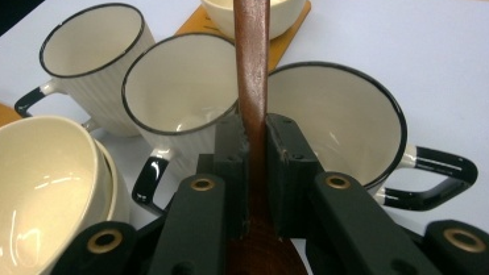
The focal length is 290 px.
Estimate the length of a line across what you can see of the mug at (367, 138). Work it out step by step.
Real size ≈ 12.3 cm
Edges: (282, 66), (441, 202)
Size in the image = √((441 − 282)² + (202 − 66)²) = 209 px
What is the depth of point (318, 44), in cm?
31.8
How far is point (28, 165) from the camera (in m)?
0.214
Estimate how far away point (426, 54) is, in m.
0.287
